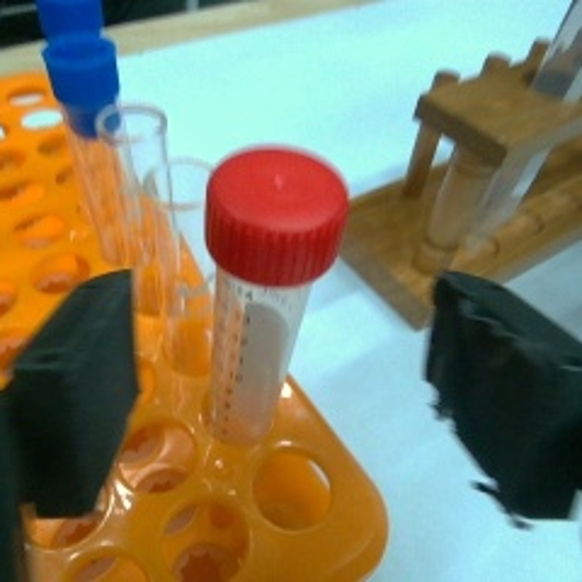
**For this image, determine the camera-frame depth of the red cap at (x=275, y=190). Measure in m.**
I'd estimate 0.073 m.

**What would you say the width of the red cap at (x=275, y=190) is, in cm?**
Looks like 1.9 cm.

